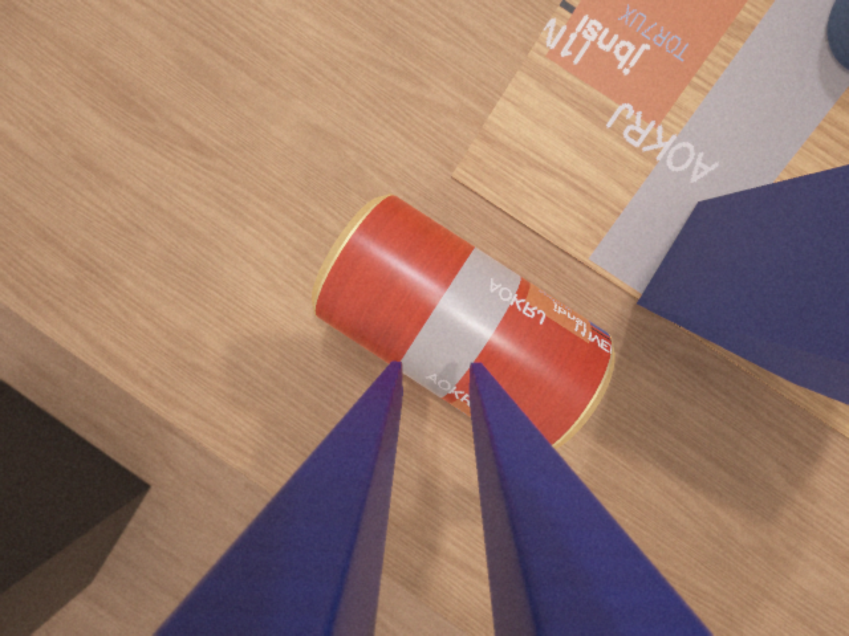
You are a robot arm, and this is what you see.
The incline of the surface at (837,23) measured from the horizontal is 88 degrees.
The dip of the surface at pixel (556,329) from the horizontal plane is 44 degrees.
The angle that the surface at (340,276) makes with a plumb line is 81 degrees.
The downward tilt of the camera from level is 80 degrees.
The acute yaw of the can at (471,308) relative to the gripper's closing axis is 32 degrees.
